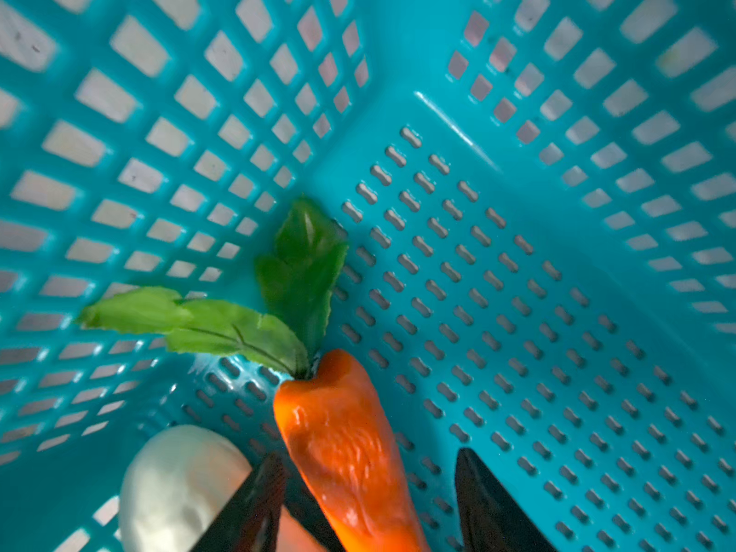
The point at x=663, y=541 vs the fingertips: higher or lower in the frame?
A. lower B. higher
A
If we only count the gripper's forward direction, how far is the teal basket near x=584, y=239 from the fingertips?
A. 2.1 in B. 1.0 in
A
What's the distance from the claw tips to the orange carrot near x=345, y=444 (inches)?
0.4 in
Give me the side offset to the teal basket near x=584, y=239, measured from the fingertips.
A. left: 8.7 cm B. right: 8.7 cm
B
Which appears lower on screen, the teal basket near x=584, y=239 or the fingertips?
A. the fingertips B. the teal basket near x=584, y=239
A
